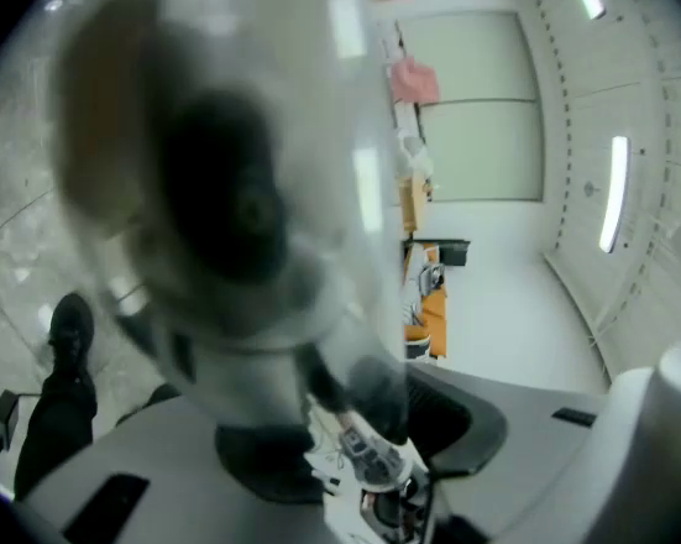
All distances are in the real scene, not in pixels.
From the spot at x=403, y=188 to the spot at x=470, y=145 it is 248 centimeters.
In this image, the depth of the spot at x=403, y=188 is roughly 130 centimeters.
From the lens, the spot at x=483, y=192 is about 266 centimeters away.
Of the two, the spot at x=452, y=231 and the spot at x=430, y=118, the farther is the spot at x=452, y=231.
